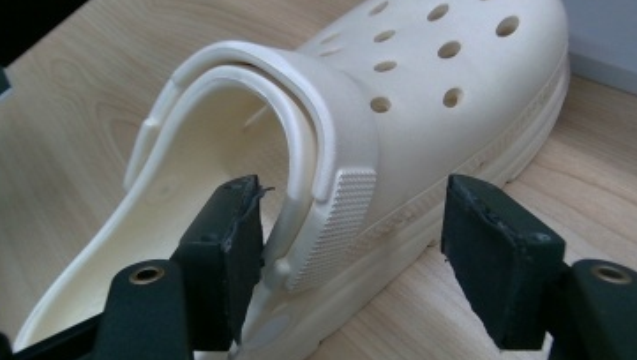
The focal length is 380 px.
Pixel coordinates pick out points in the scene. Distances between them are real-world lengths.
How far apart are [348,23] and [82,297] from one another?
6.51 inches

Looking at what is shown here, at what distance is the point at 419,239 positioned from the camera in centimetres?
15.1

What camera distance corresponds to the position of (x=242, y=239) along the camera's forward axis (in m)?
0.079

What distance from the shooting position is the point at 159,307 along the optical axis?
60mm

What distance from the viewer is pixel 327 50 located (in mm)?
154

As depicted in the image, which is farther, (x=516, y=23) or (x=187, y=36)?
(x=187, y=36)

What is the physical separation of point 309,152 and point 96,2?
1.273ft

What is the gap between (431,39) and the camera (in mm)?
141

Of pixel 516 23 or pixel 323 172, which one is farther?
pixel 516 23

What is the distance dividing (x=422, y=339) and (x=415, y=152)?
7.8 cm

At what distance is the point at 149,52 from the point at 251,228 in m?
0.272

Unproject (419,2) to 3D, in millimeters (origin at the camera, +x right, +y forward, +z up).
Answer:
(41, 155, 72)

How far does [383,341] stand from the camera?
15.5 cm

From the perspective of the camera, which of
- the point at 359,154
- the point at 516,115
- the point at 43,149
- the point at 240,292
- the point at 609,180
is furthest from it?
the point at 43,149

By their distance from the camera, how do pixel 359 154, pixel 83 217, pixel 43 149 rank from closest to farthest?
pixel 359 154 → pixel 83 217 → pixel 43 149

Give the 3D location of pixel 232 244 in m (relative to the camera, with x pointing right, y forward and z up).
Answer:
(-0.016, 0.072, -0.012)

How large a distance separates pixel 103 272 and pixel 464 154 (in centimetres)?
15.7

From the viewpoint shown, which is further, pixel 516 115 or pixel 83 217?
pixel 83 217

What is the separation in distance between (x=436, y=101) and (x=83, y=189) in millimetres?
231

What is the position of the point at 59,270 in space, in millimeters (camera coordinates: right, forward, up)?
(-152, 224, -53)

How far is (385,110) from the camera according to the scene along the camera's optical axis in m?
0.128

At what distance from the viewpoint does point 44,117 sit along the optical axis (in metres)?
0.303

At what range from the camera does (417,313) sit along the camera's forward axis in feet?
0.514
